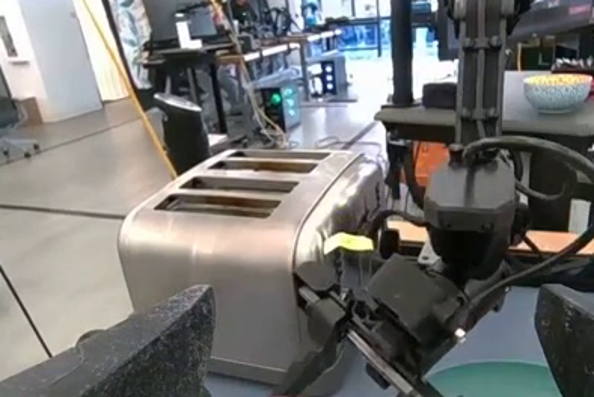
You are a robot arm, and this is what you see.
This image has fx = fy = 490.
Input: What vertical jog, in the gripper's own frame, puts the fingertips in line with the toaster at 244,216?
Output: In the end effector's frame, the vertical correction needed to align with the toaster at 244,216 is 9.8 centimetres down.
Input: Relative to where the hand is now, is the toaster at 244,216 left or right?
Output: The toaster at 244,216 is positioned to the gripper's left.
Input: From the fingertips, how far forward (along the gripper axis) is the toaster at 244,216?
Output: Moving straight along its axis, the tool tip reaches the level of the toaster at 244,216 after 36.6 centimetres.
